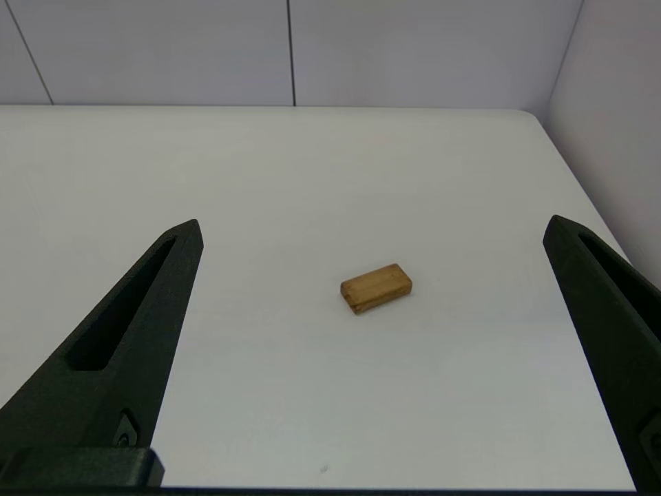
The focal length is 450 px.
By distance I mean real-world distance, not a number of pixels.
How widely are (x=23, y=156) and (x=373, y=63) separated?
0.522 meters

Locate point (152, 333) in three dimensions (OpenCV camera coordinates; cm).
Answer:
(-3.6, 1.7, 9.0)

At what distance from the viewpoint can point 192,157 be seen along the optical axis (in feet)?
2.029

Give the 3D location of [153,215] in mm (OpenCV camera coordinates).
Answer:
(-205, -37, 515)

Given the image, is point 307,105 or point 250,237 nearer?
point 250,237

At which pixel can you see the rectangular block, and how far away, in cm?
[376,286], 40.2 cm

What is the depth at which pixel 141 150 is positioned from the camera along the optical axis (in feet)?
2.077

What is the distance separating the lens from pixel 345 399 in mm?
335

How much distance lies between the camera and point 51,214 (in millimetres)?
519

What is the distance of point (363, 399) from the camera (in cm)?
33.6

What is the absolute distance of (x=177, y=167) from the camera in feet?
1.966

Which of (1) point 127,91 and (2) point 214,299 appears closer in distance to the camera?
(2) point 214,299

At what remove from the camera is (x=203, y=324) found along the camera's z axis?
39.2 cm

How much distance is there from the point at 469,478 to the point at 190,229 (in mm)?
268

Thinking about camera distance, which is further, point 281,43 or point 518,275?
point 281,43

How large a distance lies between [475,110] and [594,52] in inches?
7.28

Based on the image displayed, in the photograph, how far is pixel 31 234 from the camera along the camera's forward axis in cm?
49.0

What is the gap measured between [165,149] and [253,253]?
27.5cm
